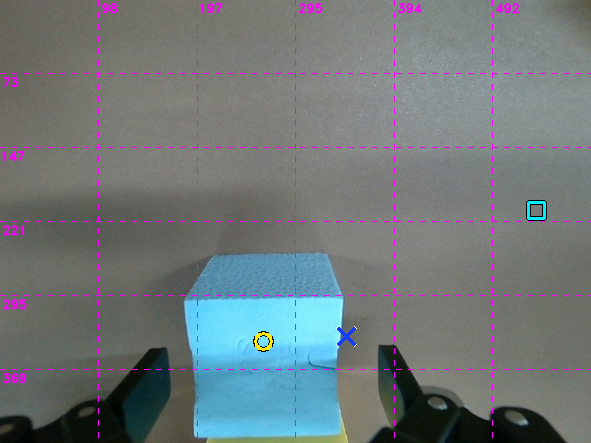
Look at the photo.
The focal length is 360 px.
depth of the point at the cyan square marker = 0.19 m
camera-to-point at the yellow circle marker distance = 0.13 m
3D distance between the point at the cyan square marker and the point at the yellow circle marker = 0.16 m
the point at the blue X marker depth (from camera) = 0.20 m
